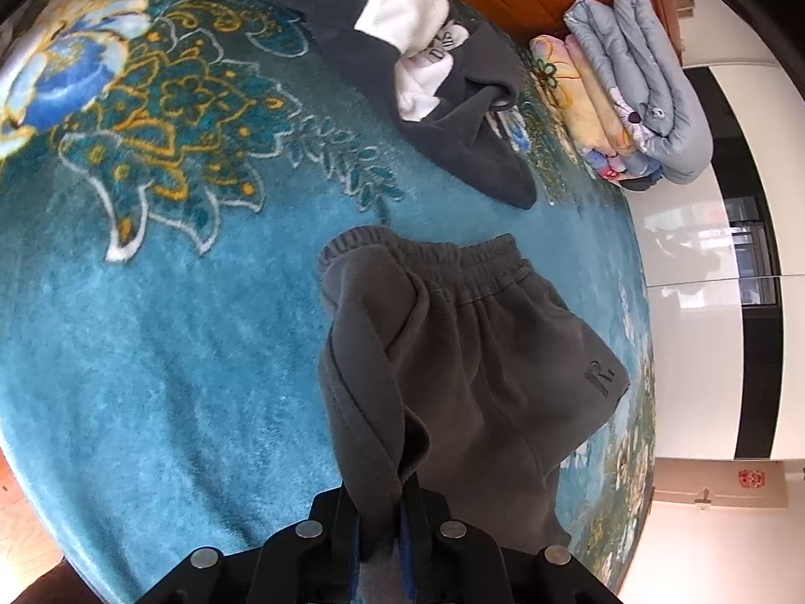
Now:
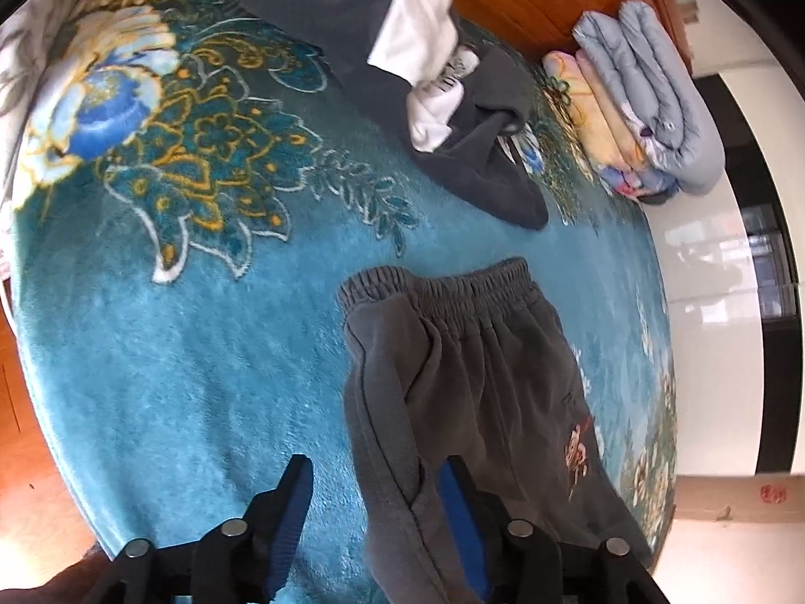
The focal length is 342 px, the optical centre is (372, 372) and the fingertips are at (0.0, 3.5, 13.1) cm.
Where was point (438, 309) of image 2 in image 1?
[427, 270]
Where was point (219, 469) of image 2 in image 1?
[187, 475]
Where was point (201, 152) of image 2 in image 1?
[166, 115]
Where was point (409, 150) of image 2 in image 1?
[394, 119]
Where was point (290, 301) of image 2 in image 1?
[263, 279]
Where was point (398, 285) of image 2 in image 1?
[379, 240]
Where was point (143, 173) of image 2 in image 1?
[101, 140]
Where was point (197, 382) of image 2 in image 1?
[157, 376]
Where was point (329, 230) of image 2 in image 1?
[308, 200]
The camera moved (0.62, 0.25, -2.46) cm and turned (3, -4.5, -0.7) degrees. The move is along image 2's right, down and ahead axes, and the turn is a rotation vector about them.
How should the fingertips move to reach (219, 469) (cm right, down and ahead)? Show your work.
Same point in image 1: (187, 475)
Lens distortion: too large to triangulate
Depth by eye ≈ 16.9 cm
Right of the camera ≈ -8.4 cm
Down from the camera ≈ 5.3 cm
From the fingertips = (right, down, depth) - fingertips = (-8.4, 5.3, 16.9) - (0.0, 3.5, 13.1) = (-8.4, 1.8, 3.8) cm
Would closing now pinch that exact spot? no
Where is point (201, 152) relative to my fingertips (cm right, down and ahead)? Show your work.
Same point in image 1: (166, 115)
Lens distortion: too large to triangulate
Depth by eye ≈ 16.6 cm
Right of the camera ≈ -11.0 cm
Down from the camera ≈ -14.2 cm
From the fingertips = (right, down, depth) - fingertips = (-11.0, -14.2, 16.6) - (0.0, 3.5, 13.1) = (-11.0, -17.7, 3.5) cm
Would closing now pinch that exact spot? no
